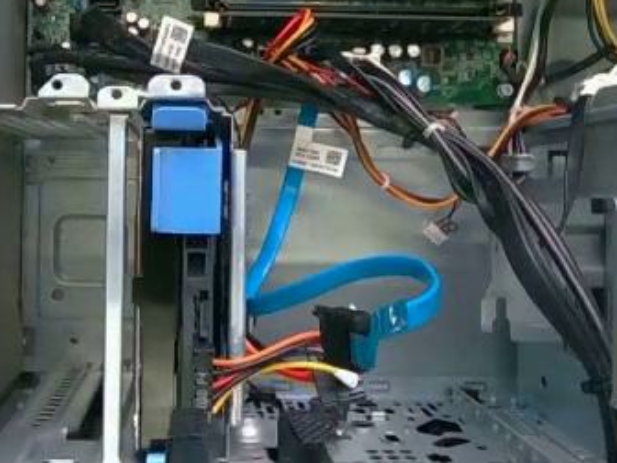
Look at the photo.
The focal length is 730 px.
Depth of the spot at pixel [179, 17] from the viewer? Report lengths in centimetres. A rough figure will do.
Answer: 35 cm.
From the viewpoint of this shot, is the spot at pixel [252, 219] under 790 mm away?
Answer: Yes.
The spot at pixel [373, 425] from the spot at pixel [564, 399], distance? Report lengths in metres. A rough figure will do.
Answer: 0.08 m.
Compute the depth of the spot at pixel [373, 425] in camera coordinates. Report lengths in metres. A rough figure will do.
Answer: 0.35 m.
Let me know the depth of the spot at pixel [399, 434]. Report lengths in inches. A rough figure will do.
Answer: 13 in.
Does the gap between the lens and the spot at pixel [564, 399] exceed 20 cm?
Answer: Yes.
